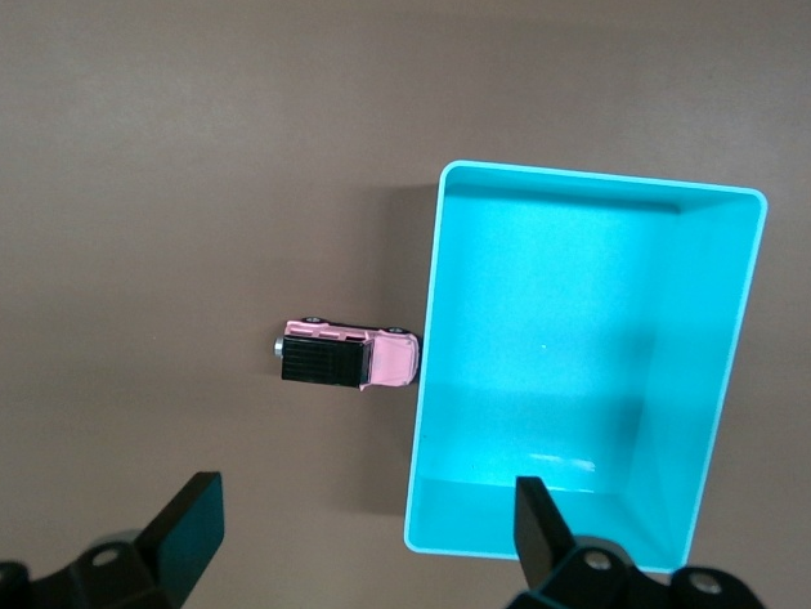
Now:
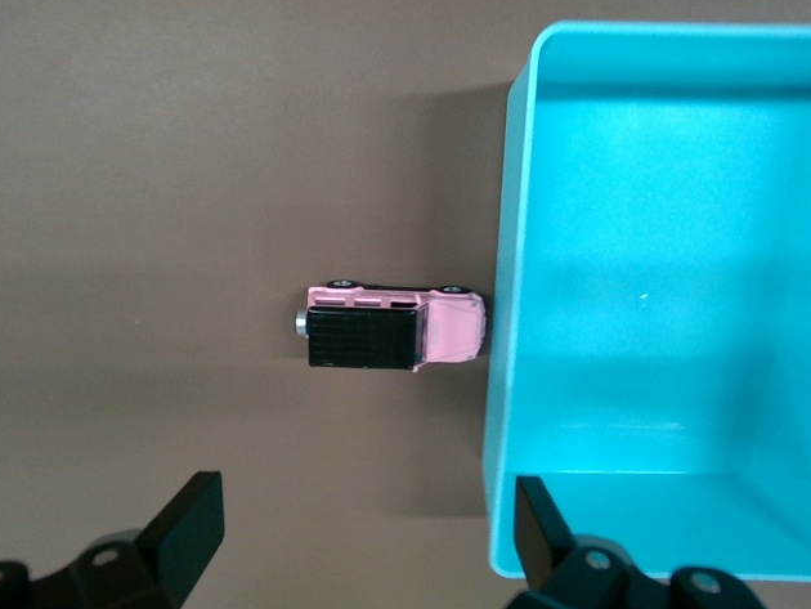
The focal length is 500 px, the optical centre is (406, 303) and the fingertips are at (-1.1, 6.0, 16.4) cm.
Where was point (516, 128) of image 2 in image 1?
[435, 221]
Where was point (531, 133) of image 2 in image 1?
[439, 228]
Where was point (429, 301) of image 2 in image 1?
[375, 338]
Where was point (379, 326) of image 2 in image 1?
[335, 353]
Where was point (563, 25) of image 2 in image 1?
[462, 161]
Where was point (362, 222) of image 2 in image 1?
[331, 275]
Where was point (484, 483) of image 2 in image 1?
[409, 486]
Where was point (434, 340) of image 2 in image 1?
[377, 367]
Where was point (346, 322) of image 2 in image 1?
[311, 348]
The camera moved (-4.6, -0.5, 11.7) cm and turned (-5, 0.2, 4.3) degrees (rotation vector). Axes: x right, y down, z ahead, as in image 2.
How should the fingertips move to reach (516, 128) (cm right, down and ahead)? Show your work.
In image 1: (435, 221)
Lens distortion: small
Without the rotation = (435, 221) rotated by (5, -0.2, -4.3) degrees = (426, 174)
Parallax in x = 426 - 516 = -90 px
Pixels from centre = 426 - 406 = 20 px
Depth = (focal length * move right - pixels from centre * move ahead) / parallax = (500 * (-4.6) - 20 * 11.7) / (-90) = (-2300 - 234) / (-90) = -2534 / (-90) = 28.2 cm
Right of the camera = (x - centre x) * depth / focal length = (516 - 406) * 28.2 / 500 = 6.2 cm
Down from the camera = (y - centre y) * depth / focal length = (128 - 303) * 28.2 / 500 = -9.9 cm
Offset = (right, down, depth) - fingertips = (6.2, -9.9, 28.2) - (-1.1, 6.0, 16.4) = (7.3, -15.9, 11.8) cm
Between the fingers? no
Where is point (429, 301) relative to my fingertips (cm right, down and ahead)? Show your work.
In image 1: (375, 338)
Lens distortion: small
Without the rotation = (375, 338) rotated by (5, -0.2, -4.3) degrees = (374, 297)
Parallax in x = 374 - 429 = -55 px
Pixels from centre = 374 - 406 = -32 px
Depth = (focal length * move right - pixels from centre * move ahead) / parallax = (500 * (-4.6) - (-32) * 11.7) / (-55) = (-2300 - (-374.4)) / (-55) = -1925.6 / (-55) = 35.0 cm
Right of the camera = (x - centre x) * depth / focal length = (429 - 406) * 35.0 / 500 = 1.6 cm
Down from the camera = (y - centre y) * depth / focal length = (301 - 303) * 35.0 / 500 = -0.1 cm
Offset = (right, down, depth) - fingertips = (1.6, -0.1, 35.0) - (-1.1, 6.0, 16.4) = (2.7, -6.1, 18.6) cm
Between the fingers? no
